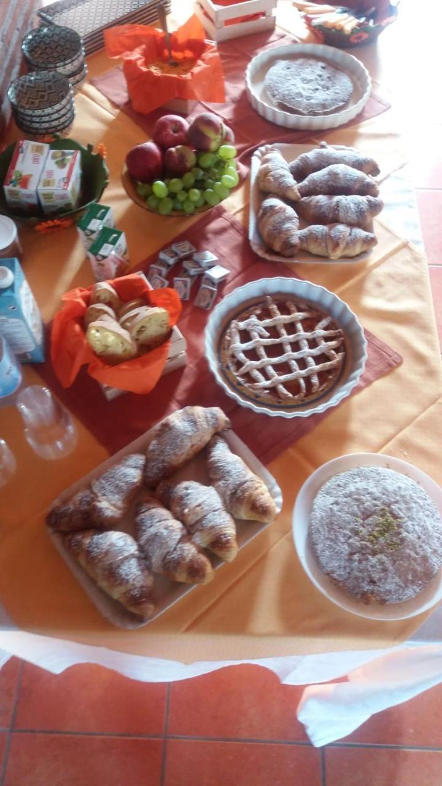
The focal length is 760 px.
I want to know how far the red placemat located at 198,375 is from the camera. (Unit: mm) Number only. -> 1318
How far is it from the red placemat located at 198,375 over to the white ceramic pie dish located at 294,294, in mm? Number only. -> 238
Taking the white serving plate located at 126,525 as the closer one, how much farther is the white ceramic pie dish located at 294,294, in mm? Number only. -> 229
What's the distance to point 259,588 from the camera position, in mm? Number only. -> 1128
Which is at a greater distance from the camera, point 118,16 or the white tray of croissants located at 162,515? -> point 118,16
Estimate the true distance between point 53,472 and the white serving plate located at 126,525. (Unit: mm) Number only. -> 160
